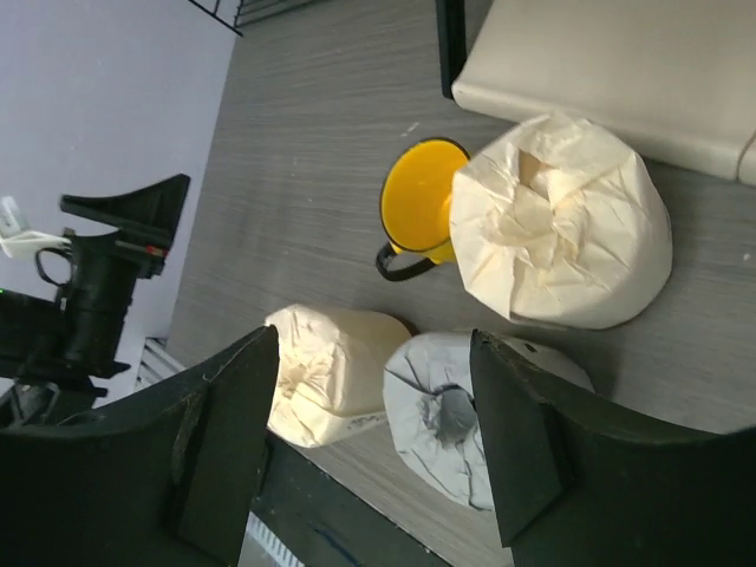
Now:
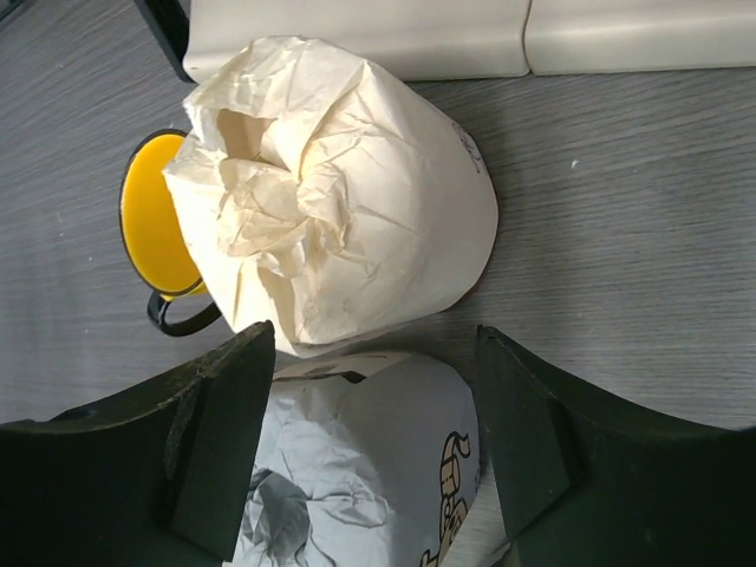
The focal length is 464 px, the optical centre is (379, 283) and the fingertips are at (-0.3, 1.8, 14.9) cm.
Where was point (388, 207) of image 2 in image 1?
[614, 246]
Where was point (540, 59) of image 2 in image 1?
[749, 175]
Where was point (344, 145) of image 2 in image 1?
[598, 199]
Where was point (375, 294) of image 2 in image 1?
[583, 297]
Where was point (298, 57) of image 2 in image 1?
[584, 133]
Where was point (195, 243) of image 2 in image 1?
[458, 225]
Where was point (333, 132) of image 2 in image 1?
[594, 189]
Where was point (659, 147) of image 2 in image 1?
out of view
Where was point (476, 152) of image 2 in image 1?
[670, 225]
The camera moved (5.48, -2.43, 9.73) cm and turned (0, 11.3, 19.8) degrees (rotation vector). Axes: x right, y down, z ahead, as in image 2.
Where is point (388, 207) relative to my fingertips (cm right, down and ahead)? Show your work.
Match in image 1: (614, 246)
Lens distortion: small
Corrected for the turn = (614, 246) rotated by (0, -11.3, -19.8) degrees = (486, 192)
Disparity in x = 486 - 388 = 98 px
Pixels from centre = 486 - 379 = 107 px
Depth = (focal length * move right - pixels from centre * move ahead) / disparity = (464 * 5.48 - 107 * 9.73) / 98 = (2542.72 - 1041.11) / 98 = 1501.61 / 98 = 15.3 cm
Right of the camera = (x - centre x) * depth / focal length = (388 - 379) * 15.3 / 464 = 0.3 cm
Down from the camera = (y - centre y) * depth / focal length = (207 - 283) * 15.3 / 464 = -2.5 cm
From the fingertips = (right, down, depth) - fingertips = (0.3, -2.5, 15.3) - (-0.3, 1.8, 14.9) = (0.6, -4.3, 0.4) cm
Between the fingers? no
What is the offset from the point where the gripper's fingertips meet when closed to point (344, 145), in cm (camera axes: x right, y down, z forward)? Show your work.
Match in image 1: (598, 199)
Lens distortion: small
Corrected for the turn = (598, 199) rotated by (0, -11.3, -19.8) degrees = (458, 154)
Disparity in x = 458 - 344 = 114 px
Pixels from centre = 458 - 379 = 79 px
Depth = (focal length * move right - pixels from centre * move ahead) / disparity = (464 * 5.48 - 79 * 9.73) / 114 = (2542.72 - 768.67) / 114 = 1774.05 / 114 = 15.6 cm
Right of the camera = (x - centre x) * depth / focal length = (344 - 379) * 15.6 / 464 = -1.2 cm
Down from the camera = (y - centre y) * depth / focal length = (145 - 283) * 15.6 / 464 = -4.6 cm
From the fingertips = (right, down, depth) - fingertips = (-1.2, -4.6, 15.6) - (-0.3, 1.8, 14.9) = (-0.9, -6.4, 0.7) cm
Between the fingers? no
